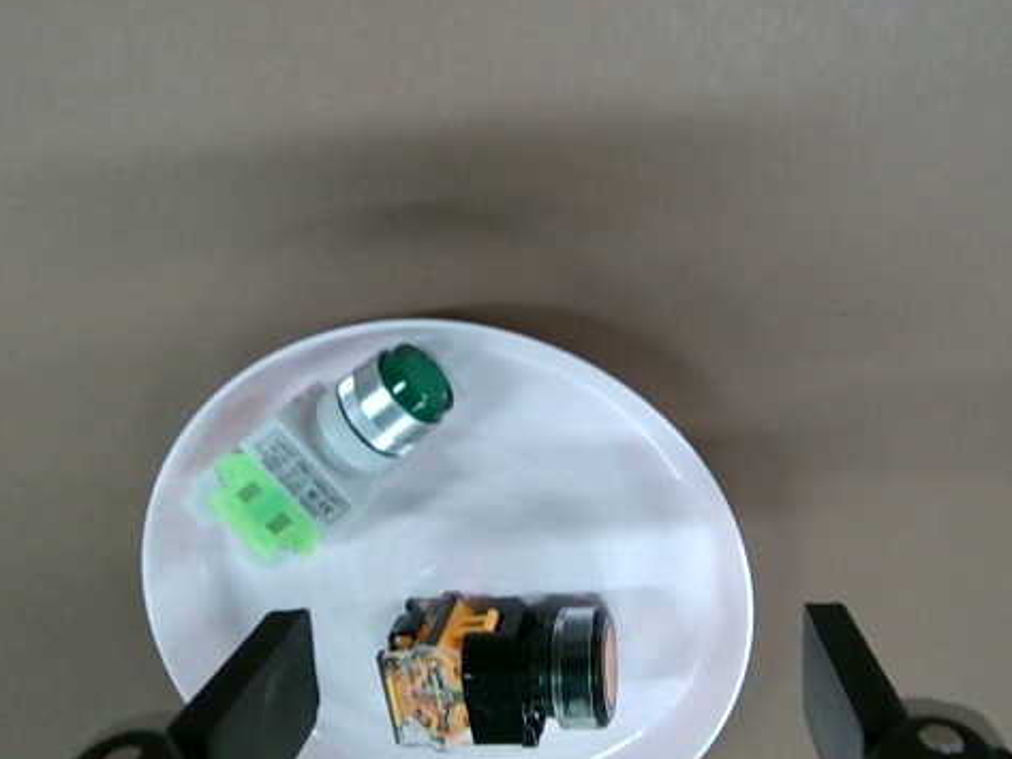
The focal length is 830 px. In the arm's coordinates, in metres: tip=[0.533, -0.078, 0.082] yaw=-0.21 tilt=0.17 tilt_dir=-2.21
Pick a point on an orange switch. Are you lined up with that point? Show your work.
Orange switch: at (499, 668)
Spot straight below the gripper: (593, 443)
Error right in the picture ~ -0.026 m
Error up in the picture ~ -0.060 m
Picture right, in the arm's axes = (cos(yaw), sin(yaw)) = (cos(-0.21), sin(-0.21)) = (0.978, -0.208)
Picture up, in the arm's axes = (-sin(yaw), cos(yaw)) = (0.208, 0.978)
Move = error right * picture right + error up * picture up = -0.026 * (0.978, -0.208) + (-0.060) * (0.208, 0.978) = (-0.038, -0.053) m
New position = tip + move = (0.533, -0.078) + (-0.038, -0.053) = (0.495, -0.131) m
Distance to move = sqrt((-0.038)**2 + (-0.053)**2) = 0.065 m
Lined up (within 0.02 m)? 0.065 >= 0.02, so no
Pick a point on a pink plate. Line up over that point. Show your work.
Pink plate: at (672, 445)
Spot straight below the gripper: (593, 443)
Error right in the picture ~ 0.024 m
Error up in the picture ~ 0.004 m
Picture right, in the arm's axes = (cos(yaw), sin(yaw)) = (cos(-0.21), sin(-0.21)) = (0.978, -0.208)
Picture up, in the arm's axes = (-sin(yaw), cos(yaw)) = (0.208, 0.978)
Move = error right * picture right + error up * picture up = 0.024 * (0.978, -0.208) + 0.004 * (0.208, 0.978) = (0.024, -0.001) m
New position = tip + move = (0.533, -0.078) + (0.024, -0.001) = (0.557, -0.079) m
Distance to move = sqrt(0.024**2 + (-0.001)**2) = 0.024 m
Lined up before moving (within 0.02 m)? 0.024 >= 0.02, so no
